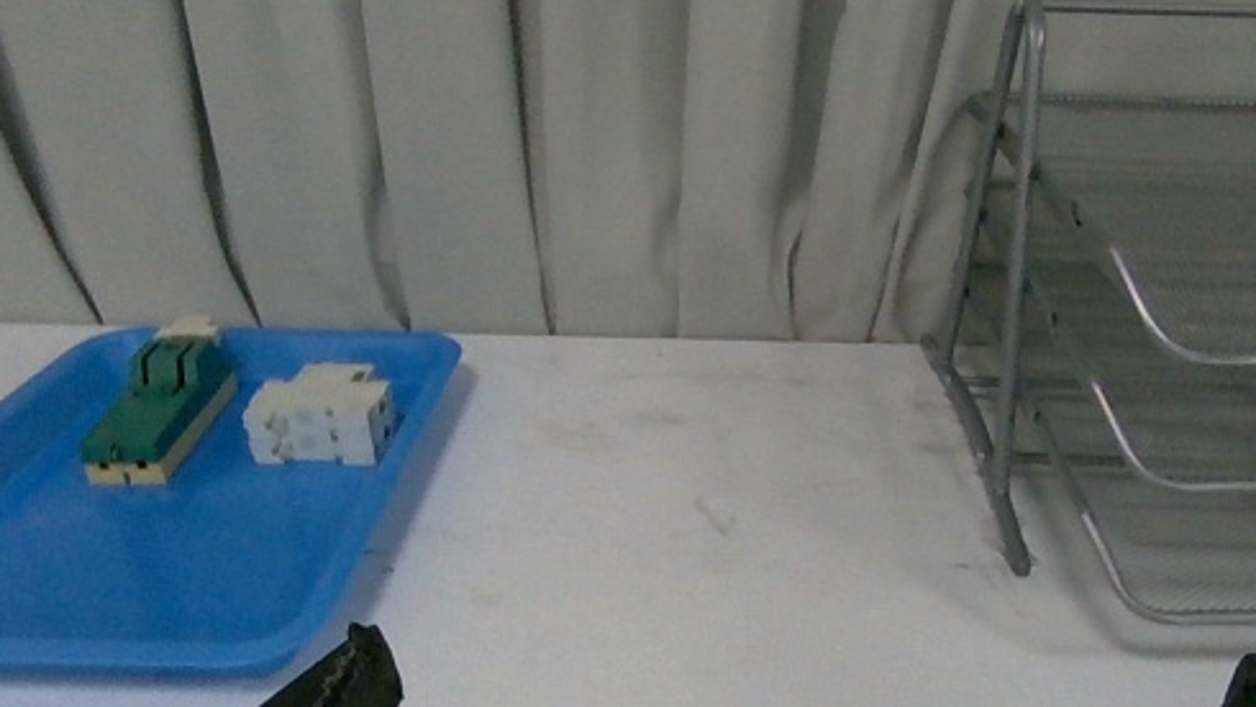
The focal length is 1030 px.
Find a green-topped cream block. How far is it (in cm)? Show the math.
Position in the image: (160, 408)
Endpoints: (102, 483), (214, 336)
Apparent size = sqrt((214 - 102)^2 + (483 - 336)^2) = 185 px
Real size: about 11.3 cm
Distance = focal length * real size / apparent size = 1030 * 11.3 / 185 = 62.9 cm
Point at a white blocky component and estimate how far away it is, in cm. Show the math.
Position in the image: (321, 418)
Endpoints: (244, 412), (393, 416)
Apparent size = sqrt((393 - 244)^2 + (416 - 412)^2) = 149 px
Real size: about 8.3 cm
Distance = focal length * real size / apparent size = 1030 * 8.3 / 149 = 57.4 cm
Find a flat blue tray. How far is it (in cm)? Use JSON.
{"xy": [116, 505], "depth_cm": 57.3}
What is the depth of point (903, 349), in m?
0.76
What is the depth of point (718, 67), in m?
0.63
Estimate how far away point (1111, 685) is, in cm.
46.6
